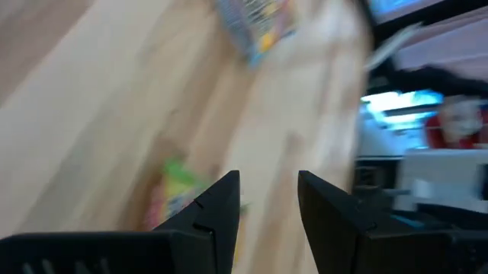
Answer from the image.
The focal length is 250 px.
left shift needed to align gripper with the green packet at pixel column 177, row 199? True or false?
true
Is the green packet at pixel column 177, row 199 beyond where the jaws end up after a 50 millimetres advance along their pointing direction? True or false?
true
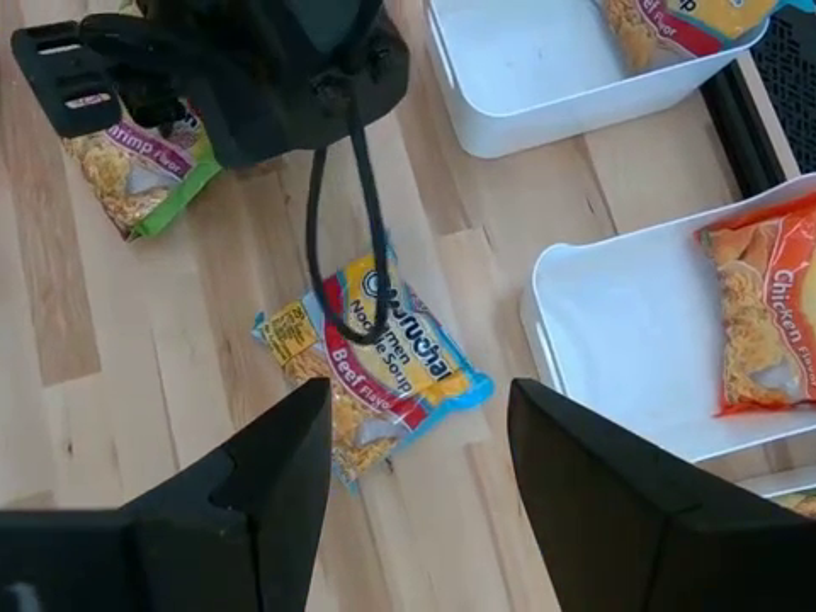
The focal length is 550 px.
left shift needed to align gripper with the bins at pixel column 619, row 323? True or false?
false
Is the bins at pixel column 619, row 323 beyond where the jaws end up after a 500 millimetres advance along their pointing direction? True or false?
false
